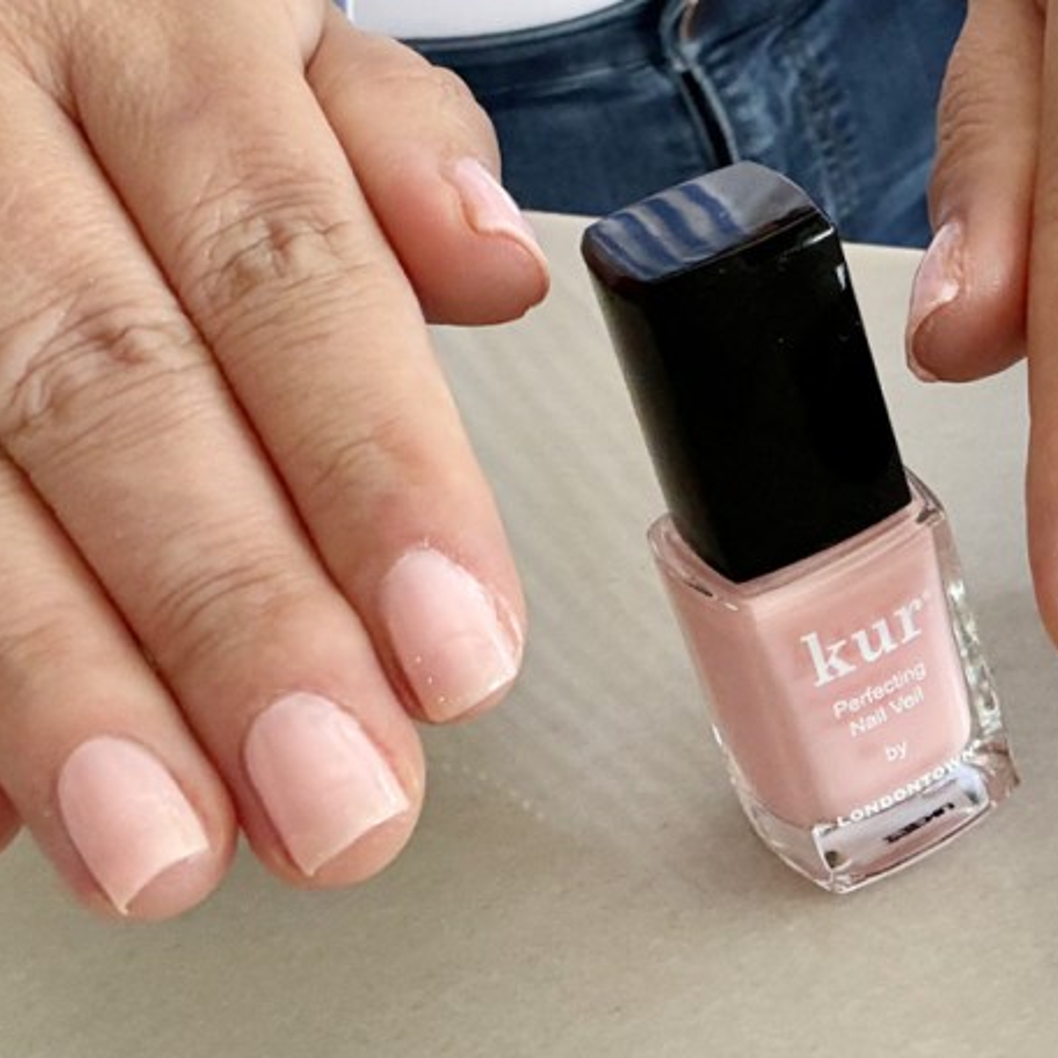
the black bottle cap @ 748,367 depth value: 25.2 cm
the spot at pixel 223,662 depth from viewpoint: 26.2 cm
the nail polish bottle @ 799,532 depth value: 26.5 cm
